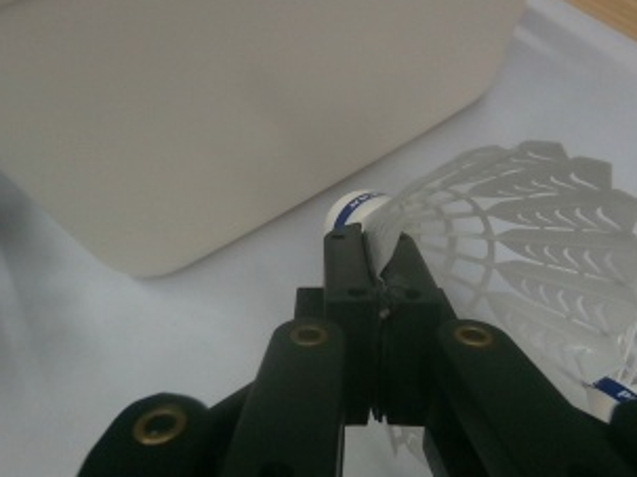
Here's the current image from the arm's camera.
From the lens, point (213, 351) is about 0.204 metres away.
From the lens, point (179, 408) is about 0.060 metres away.
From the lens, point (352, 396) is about 0.081 metres away.
